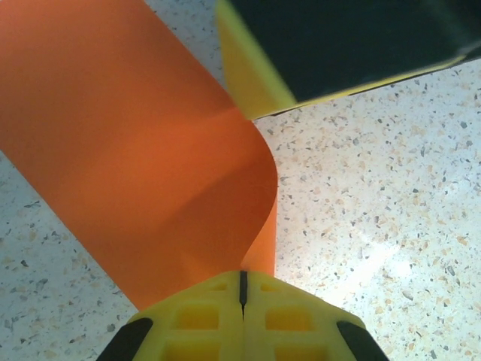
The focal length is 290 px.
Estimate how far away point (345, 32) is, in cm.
6.1
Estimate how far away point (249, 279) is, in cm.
8.3
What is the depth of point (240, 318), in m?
0.063
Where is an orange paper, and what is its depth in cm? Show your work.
Position in the image: (136, 147)
Opposite edges: (52, 209), (209, 74)
Size in the image = √((209 - 52)² + (209 - 74)²) = 207 px
Real size ≈ 9.7 cm
Depth = focal length × real size / size in the image = 290 × 9.7 / 207 = 13.6 cm
